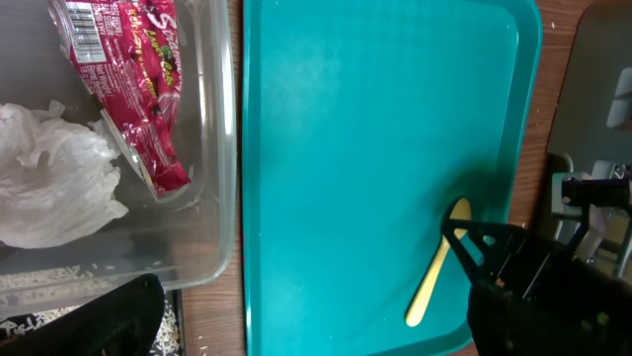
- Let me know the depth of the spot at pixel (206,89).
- The spot at pixel (206,89) sits about 250 millimeters away.
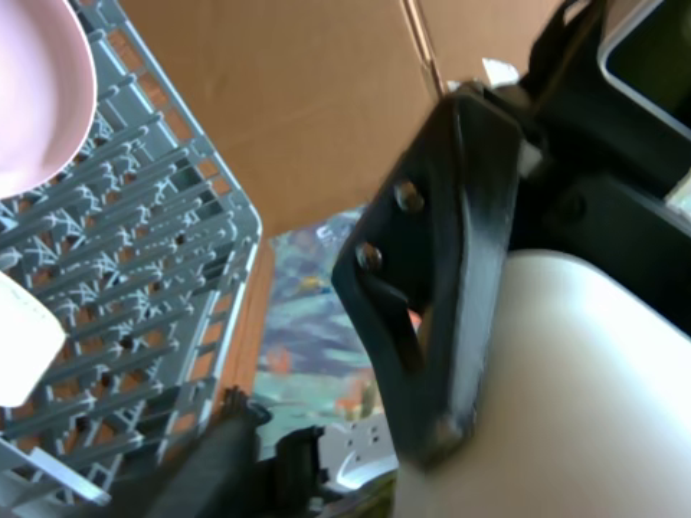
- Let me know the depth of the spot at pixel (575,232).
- The spot at pixel (575,232) sits about 125 millimeters away.
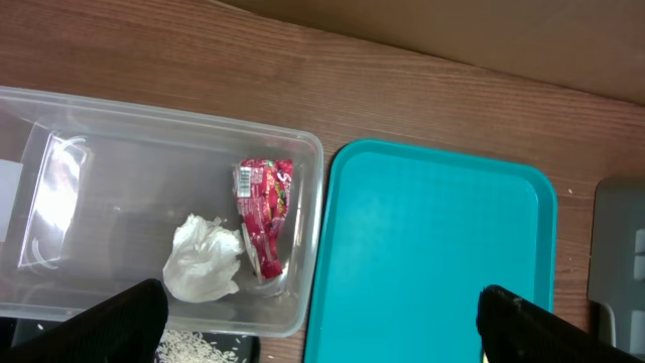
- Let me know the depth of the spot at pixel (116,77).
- The spot at pixel (116,77) sits about 397 millimeters away.
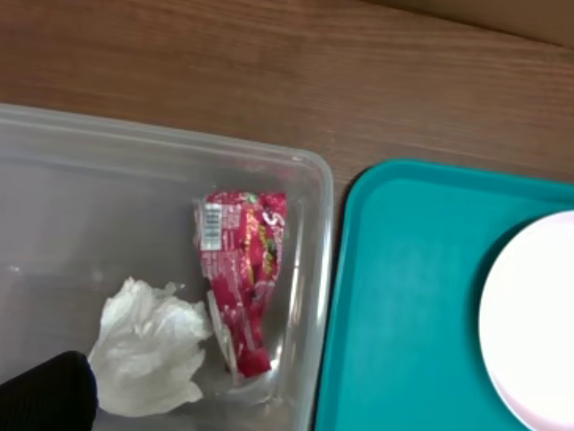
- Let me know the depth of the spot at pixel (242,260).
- The spot at pixel (242,260) sits about 383 millimeters away.
